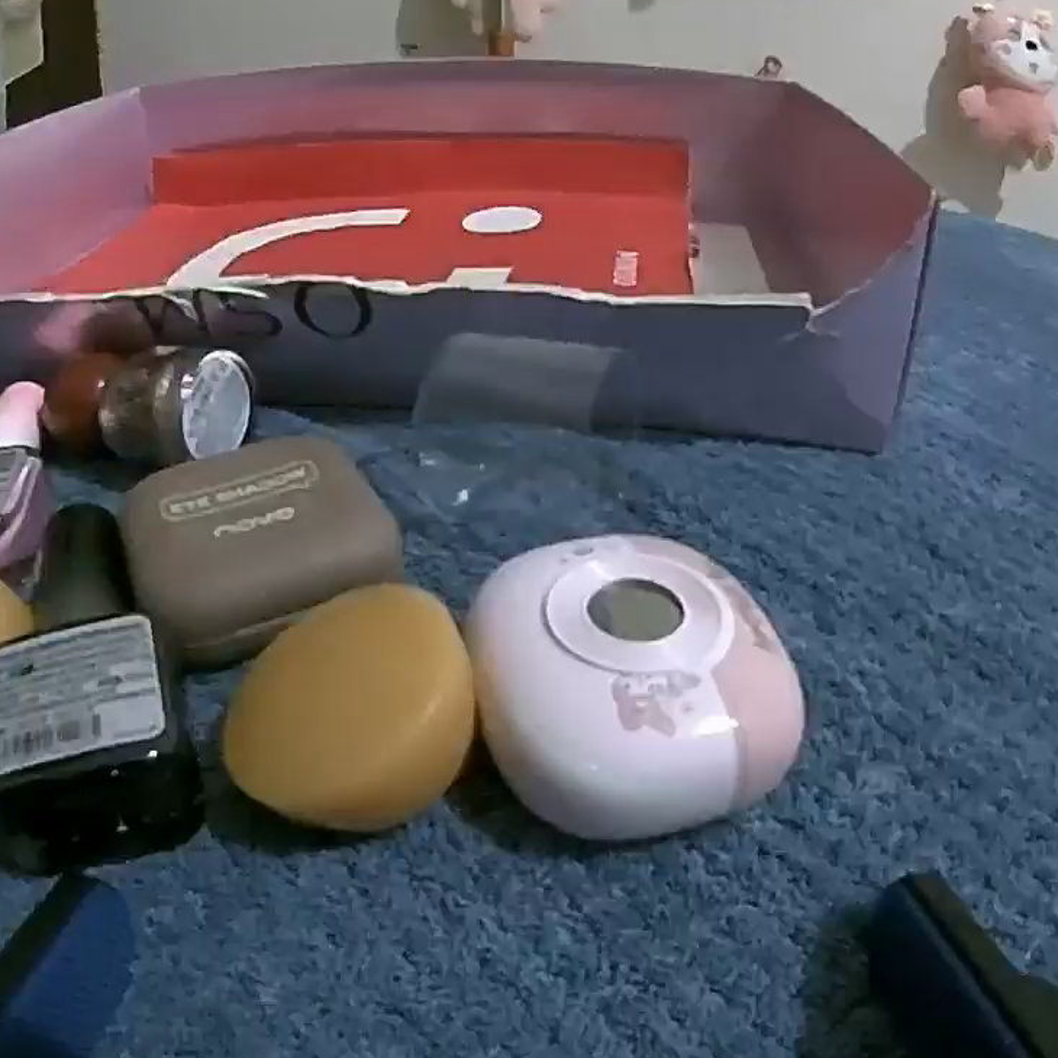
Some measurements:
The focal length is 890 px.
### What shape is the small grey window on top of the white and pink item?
Round, like an oval

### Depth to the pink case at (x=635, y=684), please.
4.5 inches from the camera.

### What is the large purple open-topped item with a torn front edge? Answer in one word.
Box

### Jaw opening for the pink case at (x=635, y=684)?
About 1.7 inches across.

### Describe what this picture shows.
Cosmetic items, including a brown eye shadow case, a yellow-orange sponge-like object and a white and pink rounded gadget, sit on a fuzzy blue surface in front of an open purple box with something red inside, with the tips of a gripper at the bottom corners.

